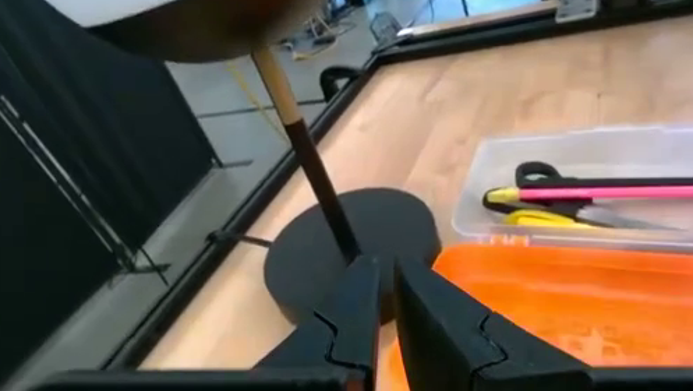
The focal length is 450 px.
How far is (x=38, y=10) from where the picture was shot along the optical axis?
71.54 inches

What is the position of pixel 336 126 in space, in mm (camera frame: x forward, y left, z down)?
(652, 15, -100)

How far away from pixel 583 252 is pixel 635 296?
39 millimetres

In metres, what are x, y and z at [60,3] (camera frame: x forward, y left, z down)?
(0.210, 0.137, -0.092)

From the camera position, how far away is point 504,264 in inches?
12.78

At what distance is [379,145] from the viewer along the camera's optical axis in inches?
22.21

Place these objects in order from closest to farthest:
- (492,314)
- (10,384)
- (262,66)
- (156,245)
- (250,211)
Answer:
(492,314) → (262,66) → (250,211) → (10,384) → (156,245)

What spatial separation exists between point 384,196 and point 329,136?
0.232 meters

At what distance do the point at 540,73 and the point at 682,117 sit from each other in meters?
0.193

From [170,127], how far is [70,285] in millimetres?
919

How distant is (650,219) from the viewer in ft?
1.062

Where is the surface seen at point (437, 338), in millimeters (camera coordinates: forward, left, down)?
(73, -15, 23)

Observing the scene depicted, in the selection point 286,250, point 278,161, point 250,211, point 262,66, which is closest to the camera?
point 262,66

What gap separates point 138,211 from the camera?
2211 mm

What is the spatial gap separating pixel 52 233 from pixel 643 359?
7.113 feet

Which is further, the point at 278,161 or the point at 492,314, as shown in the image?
the point at 278,161

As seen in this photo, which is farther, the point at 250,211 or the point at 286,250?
the point at 250,211

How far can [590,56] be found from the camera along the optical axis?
57.2cm

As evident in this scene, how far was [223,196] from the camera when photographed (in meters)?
2.362

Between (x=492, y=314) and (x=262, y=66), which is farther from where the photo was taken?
(x=262, y=66)

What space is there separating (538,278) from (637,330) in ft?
0.216

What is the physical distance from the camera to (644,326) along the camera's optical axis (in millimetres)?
269

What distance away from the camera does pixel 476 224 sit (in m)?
0.372
